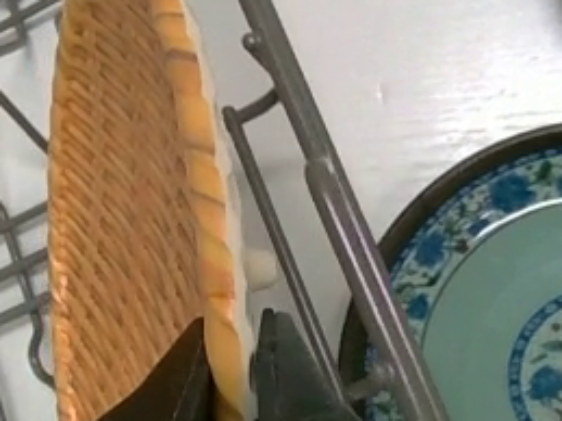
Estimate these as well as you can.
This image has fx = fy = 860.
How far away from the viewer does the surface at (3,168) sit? 30.4cm
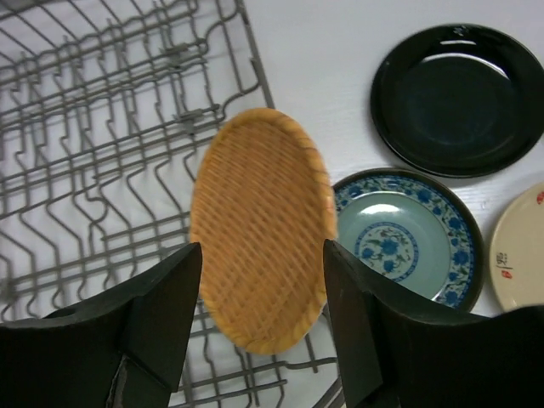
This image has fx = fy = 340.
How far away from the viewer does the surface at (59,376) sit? 5.5cm
